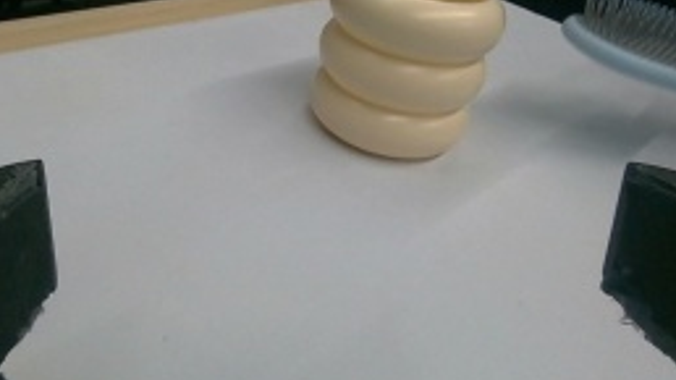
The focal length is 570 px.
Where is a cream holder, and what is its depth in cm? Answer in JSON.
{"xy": [410, 32], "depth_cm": 30.1}
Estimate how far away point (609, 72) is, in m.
0.537
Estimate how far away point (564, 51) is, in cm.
56.7
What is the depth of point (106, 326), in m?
0.223
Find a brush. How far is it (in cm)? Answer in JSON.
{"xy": [638, 35], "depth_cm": 36.8}
